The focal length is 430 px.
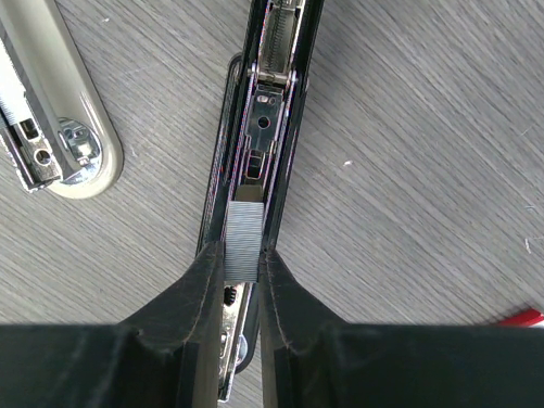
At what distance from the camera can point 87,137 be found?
167mm

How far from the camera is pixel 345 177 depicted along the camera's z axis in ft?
0.615

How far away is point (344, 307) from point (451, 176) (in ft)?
0.257

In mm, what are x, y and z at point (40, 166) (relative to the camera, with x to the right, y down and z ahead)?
(-83, -13, 148)

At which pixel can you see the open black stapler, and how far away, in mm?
(275, 106), 150 mm

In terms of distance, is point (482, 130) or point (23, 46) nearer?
point (23, 46)

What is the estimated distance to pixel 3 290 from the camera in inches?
7.76

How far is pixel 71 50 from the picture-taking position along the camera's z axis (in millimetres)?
160

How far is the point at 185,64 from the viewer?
0.168 meters

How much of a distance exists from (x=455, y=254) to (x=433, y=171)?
0.043 meters

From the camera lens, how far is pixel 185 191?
186 mm

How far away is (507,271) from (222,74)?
0.161m

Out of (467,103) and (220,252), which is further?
(467,103)

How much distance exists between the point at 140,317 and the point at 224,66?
0.382 feet

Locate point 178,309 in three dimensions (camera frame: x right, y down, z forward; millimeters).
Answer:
(-19, 22, 87)

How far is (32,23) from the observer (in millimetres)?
155

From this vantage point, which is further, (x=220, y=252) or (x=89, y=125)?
(x=89, y=125)

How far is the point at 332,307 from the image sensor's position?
208 mm
